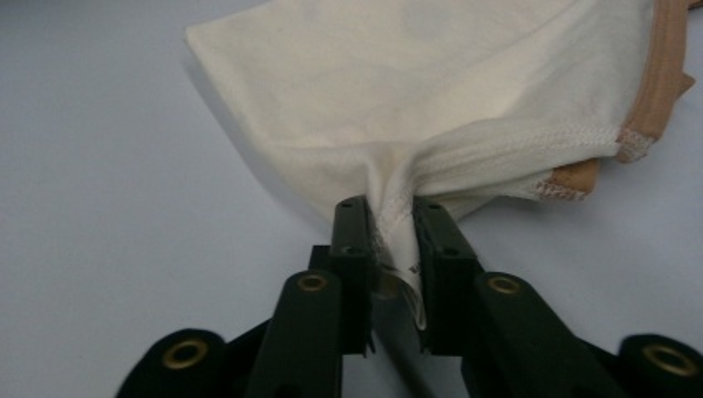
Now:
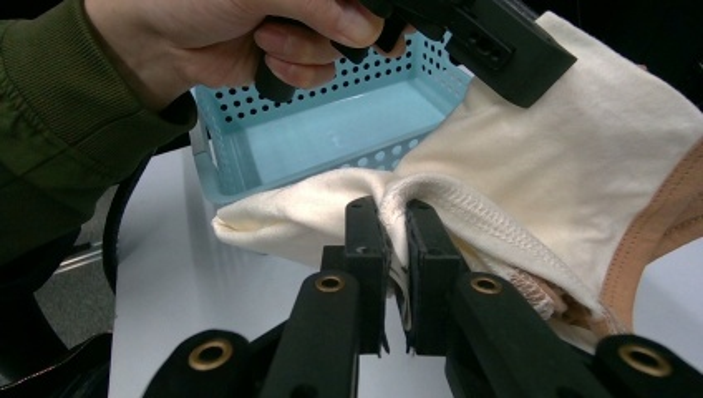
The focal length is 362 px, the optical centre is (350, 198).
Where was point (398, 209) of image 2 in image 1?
moved
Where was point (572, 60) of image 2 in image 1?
moved
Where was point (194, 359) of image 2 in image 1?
on the gripper
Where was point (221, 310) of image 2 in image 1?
out of view
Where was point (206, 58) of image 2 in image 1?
out of view
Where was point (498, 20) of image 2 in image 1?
moved
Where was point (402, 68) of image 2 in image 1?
out of view
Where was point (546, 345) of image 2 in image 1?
on the gripper
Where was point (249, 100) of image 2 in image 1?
out of view
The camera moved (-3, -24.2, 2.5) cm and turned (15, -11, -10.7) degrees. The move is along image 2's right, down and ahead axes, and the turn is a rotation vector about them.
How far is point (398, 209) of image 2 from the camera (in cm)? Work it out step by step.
Same point in image 1: it moved, so can't triangulate
Estimated depth ≈ 9.7 cm
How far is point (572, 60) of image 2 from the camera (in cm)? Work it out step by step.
Same point in image 1: it moved, so can't triangulate
Estimated depth ≈ 11.9 cm
